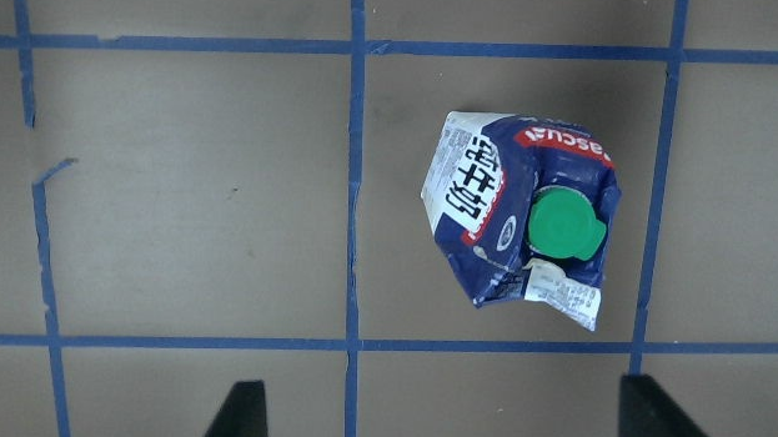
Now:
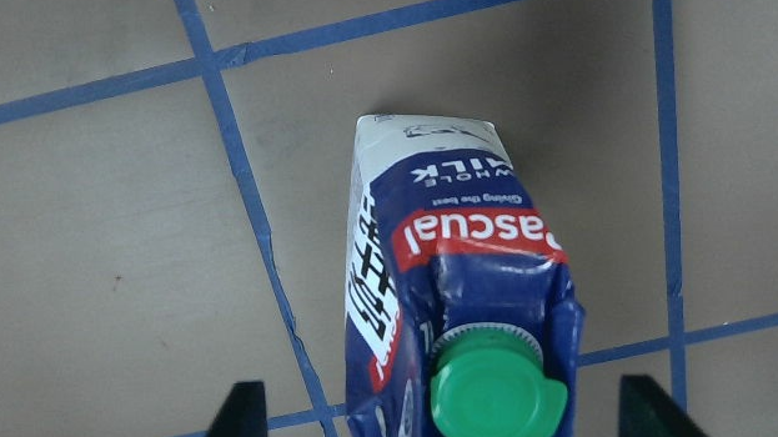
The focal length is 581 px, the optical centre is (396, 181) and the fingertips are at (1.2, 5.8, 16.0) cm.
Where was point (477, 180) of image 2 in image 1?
[563, 125]
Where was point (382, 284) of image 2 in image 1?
[482, 185]
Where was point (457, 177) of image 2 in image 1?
[550, 122]
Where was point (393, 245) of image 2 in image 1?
[516, 139]
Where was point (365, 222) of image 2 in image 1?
[472, 152]
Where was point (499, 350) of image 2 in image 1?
[575, 195]
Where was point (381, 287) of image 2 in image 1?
[481, 188]
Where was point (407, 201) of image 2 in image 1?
[522, 125]
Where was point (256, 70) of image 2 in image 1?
[390, 60]
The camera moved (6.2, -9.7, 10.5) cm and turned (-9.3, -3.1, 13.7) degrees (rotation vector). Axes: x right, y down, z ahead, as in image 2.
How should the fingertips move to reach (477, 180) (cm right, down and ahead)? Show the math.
In image 1: (563, 125)
Lens distortion: small
With the camera's turn undone = (563, 125) rotated by (9.3, 3.1, -13.7) degrees = (573, -18)
Shift in y = -18 - 180 = -198 px
Pixels from centre = -18 - 181 = -199 px
Depth = (focal length · move down - pixels from centre · move ahead) / shift = (581 · (-9.7) - (-199) · 10.5) / (-198) = (-5635.7 - (-2089.5)) / (-198) = -3546.2 / (-198) = 17.9 cm
Right of the camera = (x - centre x) · depth / focal length = (477 - 396) · 17.9 / 581 = 2.5 cm
Down from the camera = (y - centre y) · depth / focal length = (180 - 181) · 17.9 / 581 = 0.0 cm
From the fingertips = (right, down, depth) - fingertips = (2.5, 0.0, 17.9) - (1.2, 5.8, 16.0) = (1.3, -5.8, 1.9) cm
Between the fingers? no
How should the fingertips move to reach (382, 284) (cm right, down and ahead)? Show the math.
In image 1: (482, 185)
Lens distortion: small
With the camera's turn undone = (482, 185) rotated by (9.3, 3.1, -13.7) degrees = (503, 65)
Shift in y = 65 - 284 = -219 px
Pixels from centre = 65 - 181 = -116 px
Depth = (focal length · move down - pixels from centre · move ahead) / shift = (581 · (-9.7) - (-116) · 10.5) / (-219) = (-5635.7 - (-1218)) / (-219) = -4417.7 / (-219) = 20.2 cm
Right of the camera = (x - centre x) · depth / focal length = (382 - 396) · 20.2 / 581 = -0.5 cm
Down from the camera = (y - centre y) · depth / focal length = (284 - 181) · 20.2 / 581 = 3.6 cm
From the fingertips = (right, down, depth) - fingertips = (-0.5, 3.6, 20.2) - (1.2, 5.8, 16.0) = (-1.7, -2.2, 4.2) cm
Between the fingers? no
